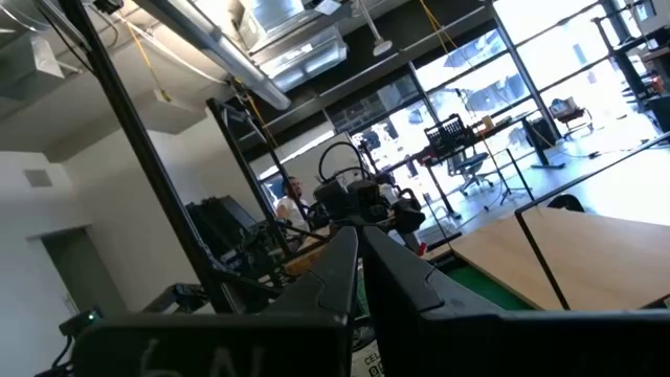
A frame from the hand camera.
If you measured straight from the spot at [114, 267] to the spot at [97, 61] with a ruler, what would you get? Tell me briefly.

Around 3.55 metres.

Quick one: depth of the spot at [97, 61]? Answer in a sentence.

It's 0.75 metres away.

At what distance from the camera does the spot at [536, 68] appear? Tell me briefly.

Roughly 4.09 metres.

From this vantage point, how far off is the spot at [584, 125]? Tell me briefly.

4.08 metres from the camera.

Need depth of the spot at [97, 203] from the camera. Tell me briefly.

Around 3.61 metres.

What distance separates the spot at [114, 267] from the camera? Answer in a sentence.

Its depth is about 3.59 metres.

i need the depth for the spot at [529, 96]
Tell me briefly.

4.15 metres or so.

Checking: how far is the spot at [313, 284] from my camera right now? Answer in a sentence.

The depth is 0.07 metres.

